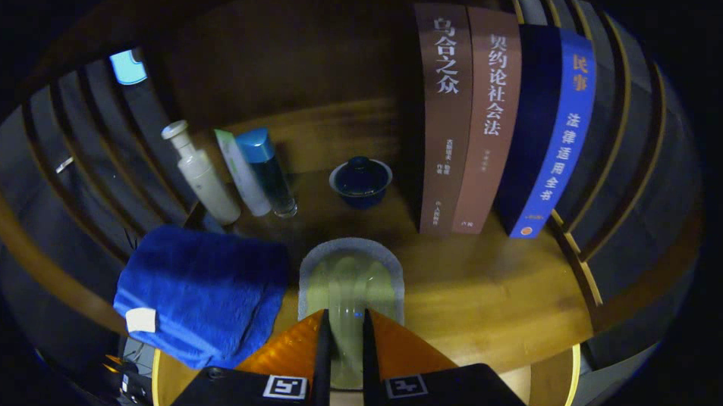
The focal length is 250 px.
how far apart the plain brown wooden back panel located at (297, 45) and the wooden bench located at (501, 295)
roughly 41.1 centimetres
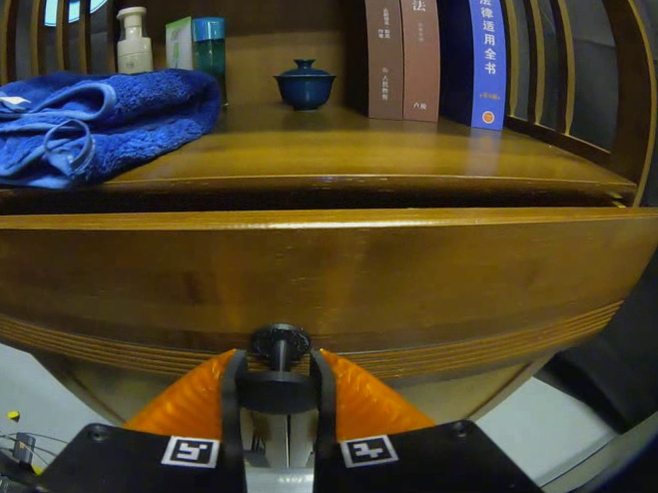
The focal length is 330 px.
how far apart the small blue lidded pot located at (305, 83) and point (233, 245)
roughly 28.1 centimetres
